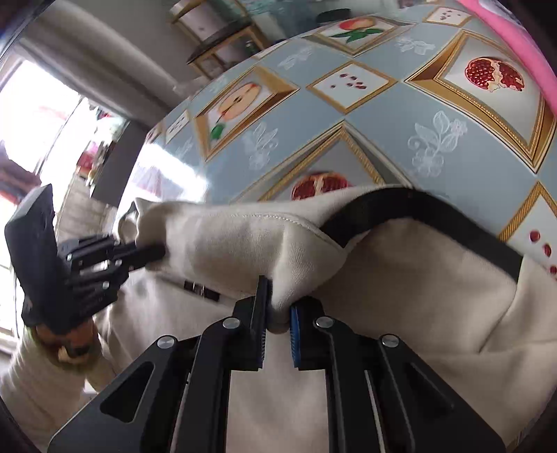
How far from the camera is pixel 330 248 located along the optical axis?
9.5 centimetres

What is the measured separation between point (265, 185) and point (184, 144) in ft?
0.60

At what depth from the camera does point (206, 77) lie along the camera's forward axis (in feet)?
3.00

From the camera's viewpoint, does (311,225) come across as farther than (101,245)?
No

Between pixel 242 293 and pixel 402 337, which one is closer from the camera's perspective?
pixel 402 337

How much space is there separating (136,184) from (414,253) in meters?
0.42

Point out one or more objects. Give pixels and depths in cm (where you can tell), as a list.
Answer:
- garment [400, 313]: 8.5 cm
- bright window [31, 139]
- black band [417, 216]

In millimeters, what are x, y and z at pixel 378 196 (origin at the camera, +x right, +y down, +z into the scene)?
(50, -16, 95)

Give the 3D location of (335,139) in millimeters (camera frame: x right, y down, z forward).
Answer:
(45, -69, 148)

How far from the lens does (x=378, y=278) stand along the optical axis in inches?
3.72

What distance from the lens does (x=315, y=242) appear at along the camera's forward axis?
3.74 inches

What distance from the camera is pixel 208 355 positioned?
58mm

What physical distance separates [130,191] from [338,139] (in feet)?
1.25

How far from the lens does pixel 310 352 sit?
66 millimetres

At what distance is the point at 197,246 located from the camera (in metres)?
0.13

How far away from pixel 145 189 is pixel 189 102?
0.605 feet

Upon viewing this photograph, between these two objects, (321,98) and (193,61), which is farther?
(193,61)

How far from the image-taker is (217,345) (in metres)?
0.06
